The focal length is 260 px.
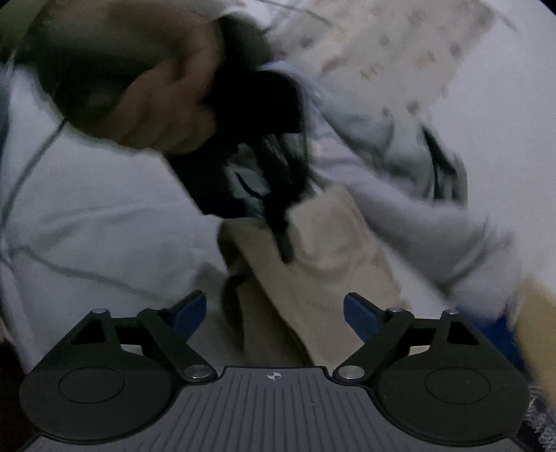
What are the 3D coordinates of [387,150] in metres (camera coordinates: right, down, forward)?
(0.399, -0.284, 0.824)

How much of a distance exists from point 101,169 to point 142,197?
0.07 metres

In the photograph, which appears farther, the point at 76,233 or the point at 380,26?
the point at 380,26

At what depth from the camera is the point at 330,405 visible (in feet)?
0.15

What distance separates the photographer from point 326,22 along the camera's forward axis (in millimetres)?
1225

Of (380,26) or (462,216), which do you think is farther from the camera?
(380,26)

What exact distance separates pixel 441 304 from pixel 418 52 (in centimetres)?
133.1

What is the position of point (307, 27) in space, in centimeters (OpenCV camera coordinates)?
(21.4, -129.8, 127.9)

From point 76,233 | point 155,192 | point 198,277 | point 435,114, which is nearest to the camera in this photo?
point 76,233

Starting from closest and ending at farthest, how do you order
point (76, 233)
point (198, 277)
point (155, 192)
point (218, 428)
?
point (218, 428), point (76, 233), point (198, 277), point (155, 192)

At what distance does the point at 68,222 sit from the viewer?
0.603 ft

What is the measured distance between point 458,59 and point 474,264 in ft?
3.80

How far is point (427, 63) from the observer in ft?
3.42

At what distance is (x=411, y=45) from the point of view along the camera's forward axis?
1.05 m

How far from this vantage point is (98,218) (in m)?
0.21

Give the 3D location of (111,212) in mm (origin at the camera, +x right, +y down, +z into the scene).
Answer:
(-167, -19, 230)

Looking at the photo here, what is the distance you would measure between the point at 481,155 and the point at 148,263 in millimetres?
1498

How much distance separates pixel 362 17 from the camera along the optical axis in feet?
3.69

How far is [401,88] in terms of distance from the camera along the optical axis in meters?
1.15

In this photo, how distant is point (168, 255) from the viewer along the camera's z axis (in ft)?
0.79

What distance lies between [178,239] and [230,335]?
0.381ft

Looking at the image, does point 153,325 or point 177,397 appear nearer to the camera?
point 177,397

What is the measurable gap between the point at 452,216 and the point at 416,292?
316mm
